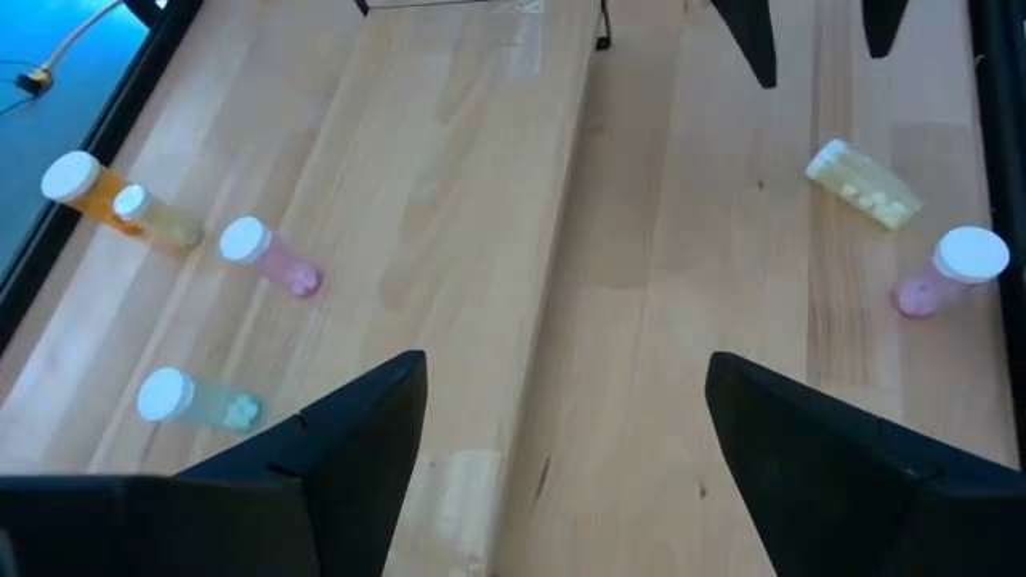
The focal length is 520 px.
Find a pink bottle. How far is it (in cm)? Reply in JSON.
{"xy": [254, 247], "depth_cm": 28.2}
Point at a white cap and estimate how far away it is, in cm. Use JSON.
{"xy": [970, 255], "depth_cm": 23.8}
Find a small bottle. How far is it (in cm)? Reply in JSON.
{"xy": [169, 225], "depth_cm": 41.4}
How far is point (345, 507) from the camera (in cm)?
7.0
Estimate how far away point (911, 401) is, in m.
0.275
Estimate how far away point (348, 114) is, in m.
0.389
